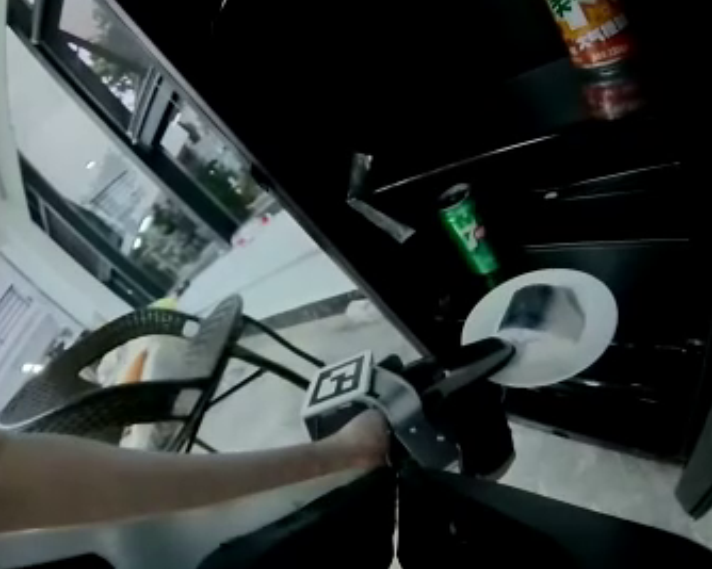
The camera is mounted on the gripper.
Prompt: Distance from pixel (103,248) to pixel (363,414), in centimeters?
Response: 298.7

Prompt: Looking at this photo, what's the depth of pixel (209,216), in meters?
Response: 1.509

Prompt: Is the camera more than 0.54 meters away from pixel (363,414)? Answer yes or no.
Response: No.

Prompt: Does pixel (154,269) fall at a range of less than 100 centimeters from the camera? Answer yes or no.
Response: No.

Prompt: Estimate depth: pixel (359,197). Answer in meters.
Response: 0.328

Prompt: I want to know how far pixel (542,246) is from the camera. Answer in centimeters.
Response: 37.3

